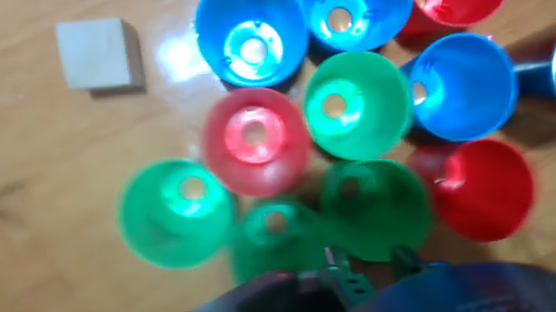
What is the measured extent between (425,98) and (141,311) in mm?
318

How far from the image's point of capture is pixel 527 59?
1.114ft

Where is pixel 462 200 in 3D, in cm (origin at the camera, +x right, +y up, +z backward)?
(16.4, -4.0, -42.4)

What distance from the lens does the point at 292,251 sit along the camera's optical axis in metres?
0.42

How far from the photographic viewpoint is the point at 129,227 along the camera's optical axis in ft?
1.10

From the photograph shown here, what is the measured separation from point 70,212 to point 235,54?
7.77 inches

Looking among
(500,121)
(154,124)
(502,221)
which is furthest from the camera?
(154,124)

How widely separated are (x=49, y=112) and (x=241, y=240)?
196mm

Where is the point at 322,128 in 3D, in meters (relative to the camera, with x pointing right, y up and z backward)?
(0.039, 0.024, -0.423)

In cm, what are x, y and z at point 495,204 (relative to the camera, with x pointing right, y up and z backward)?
(17.6, -4.0, -38.8)

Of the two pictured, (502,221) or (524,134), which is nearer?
(502,221)

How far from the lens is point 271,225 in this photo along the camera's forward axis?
1.412ft

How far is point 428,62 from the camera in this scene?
0.42 metres

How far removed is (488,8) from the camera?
345 mm

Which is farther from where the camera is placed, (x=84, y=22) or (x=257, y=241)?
(x=257, y=241)

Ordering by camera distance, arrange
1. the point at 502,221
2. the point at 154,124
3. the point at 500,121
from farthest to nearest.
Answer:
the point at 154,124, the point at 502,221, the point at 500,121

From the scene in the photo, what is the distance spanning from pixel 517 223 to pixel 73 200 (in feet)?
1.18

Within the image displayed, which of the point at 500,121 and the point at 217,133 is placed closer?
the point at 500,121

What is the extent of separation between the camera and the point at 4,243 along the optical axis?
419 mm

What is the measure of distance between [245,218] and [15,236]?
198mm

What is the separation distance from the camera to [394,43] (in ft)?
1.39

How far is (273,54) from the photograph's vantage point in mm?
416

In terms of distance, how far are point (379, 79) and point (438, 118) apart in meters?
0.09
